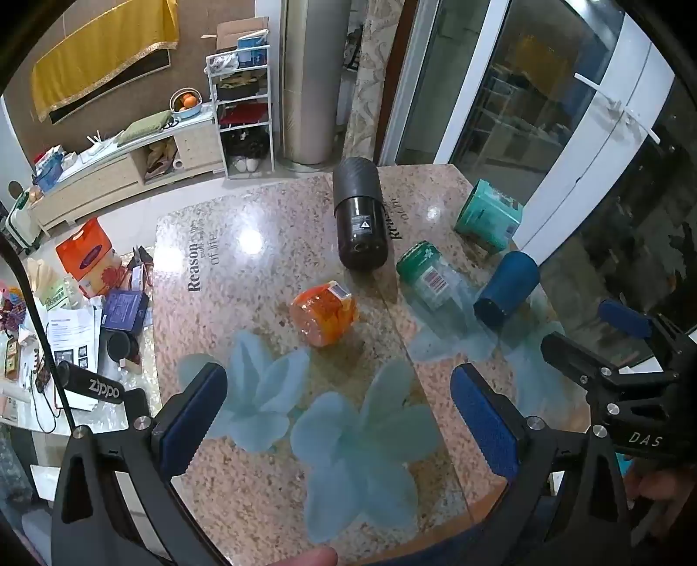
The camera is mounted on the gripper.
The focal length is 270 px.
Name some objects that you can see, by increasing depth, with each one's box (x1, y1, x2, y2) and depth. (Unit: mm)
1. orange plastic package: [290, 280, 357, 347], 279 mm
2. green tin can: [396, 241, 451, 310], 330 mm
3. black bottle: [332, 157, 389, 271], 332 mm
4. dark blue cup: [474, 251, 540, 330], 335 mm
5. dark blue box: [102, 290, 149, 337], 548 mm

